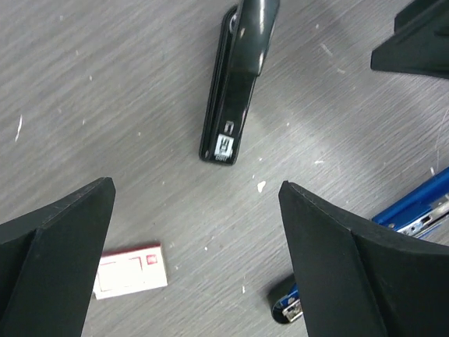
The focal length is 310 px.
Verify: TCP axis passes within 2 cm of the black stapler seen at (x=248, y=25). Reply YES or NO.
NO
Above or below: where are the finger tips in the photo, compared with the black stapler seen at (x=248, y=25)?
The finger tips appear below the black stapler seen at (x=248, y=25) in the photo.
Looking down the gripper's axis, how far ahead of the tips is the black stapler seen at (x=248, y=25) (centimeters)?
Close to 12.2 cm.
